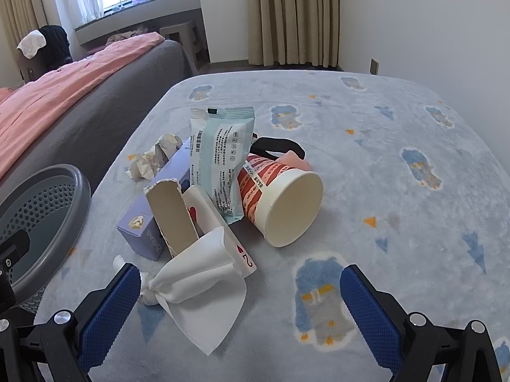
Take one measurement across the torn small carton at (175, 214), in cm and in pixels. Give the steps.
Real span ≈ 2.6 cm
Opposite edges: (156, 223), (187, 209)
Span in pixels = √((187 - 156)² + (223 - 209)²) = 34 px
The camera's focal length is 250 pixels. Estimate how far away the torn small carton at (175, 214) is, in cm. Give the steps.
Distance = focal length × real span / span in pixels = 250 × 2.6 / 34 = 19.1 cm
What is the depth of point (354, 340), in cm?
15.8
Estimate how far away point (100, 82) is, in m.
0.627
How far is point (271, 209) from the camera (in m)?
0.188
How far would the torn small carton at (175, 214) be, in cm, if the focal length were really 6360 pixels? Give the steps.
Distance = focal length × real span / span in pixels = 6360 × 2.6 / 34 = 486.4 cm
